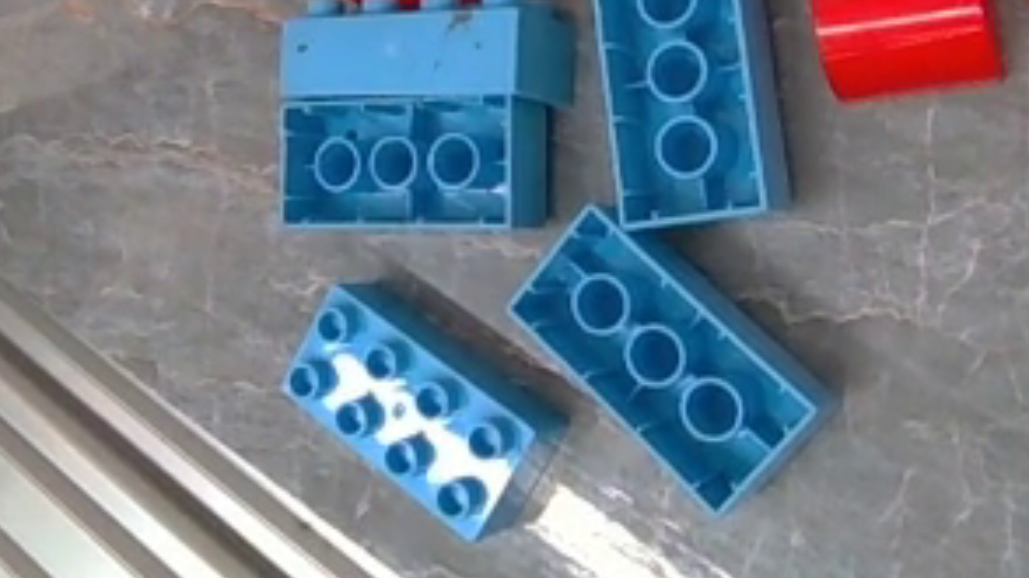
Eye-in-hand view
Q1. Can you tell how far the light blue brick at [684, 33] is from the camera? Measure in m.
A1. 0.292 metres.

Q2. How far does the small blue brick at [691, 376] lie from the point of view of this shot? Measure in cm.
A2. 28.8 centimetres.

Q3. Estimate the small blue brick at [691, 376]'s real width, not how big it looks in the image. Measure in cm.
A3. 3.4 centimetres.

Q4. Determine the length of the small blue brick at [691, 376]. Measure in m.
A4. 0.064 metres.

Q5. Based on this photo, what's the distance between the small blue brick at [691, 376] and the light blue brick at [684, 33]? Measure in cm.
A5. 7.3 centimetres.

